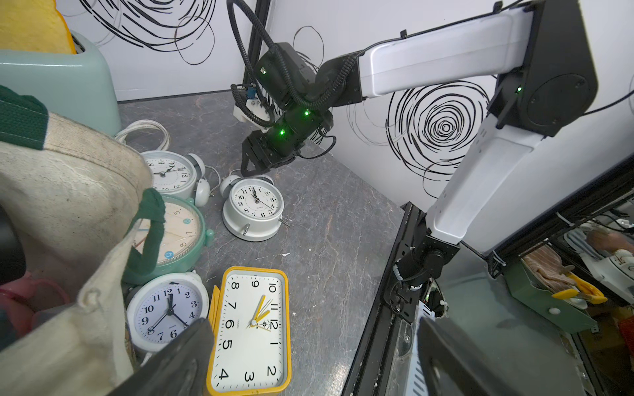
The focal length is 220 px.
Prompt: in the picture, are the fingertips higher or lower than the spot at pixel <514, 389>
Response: Higher

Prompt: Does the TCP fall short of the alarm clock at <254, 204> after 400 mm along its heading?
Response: Nope

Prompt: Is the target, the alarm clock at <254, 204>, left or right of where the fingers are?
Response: left

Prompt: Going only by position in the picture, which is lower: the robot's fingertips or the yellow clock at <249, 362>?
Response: The yellow clock at <249, 362>

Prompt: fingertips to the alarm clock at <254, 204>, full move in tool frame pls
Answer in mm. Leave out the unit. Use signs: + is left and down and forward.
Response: [+116, +110, +314]

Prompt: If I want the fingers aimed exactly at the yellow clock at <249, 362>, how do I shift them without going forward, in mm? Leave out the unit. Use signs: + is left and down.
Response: [+80, +201]

